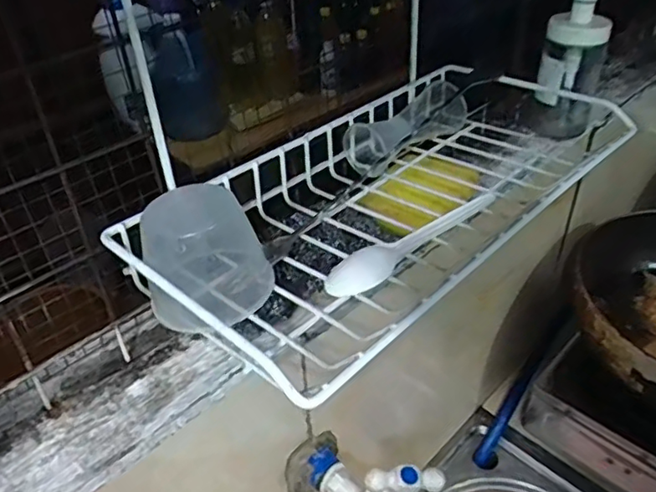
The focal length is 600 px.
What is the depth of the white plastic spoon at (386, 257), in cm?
37.6
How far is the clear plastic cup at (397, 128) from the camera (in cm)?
50.3
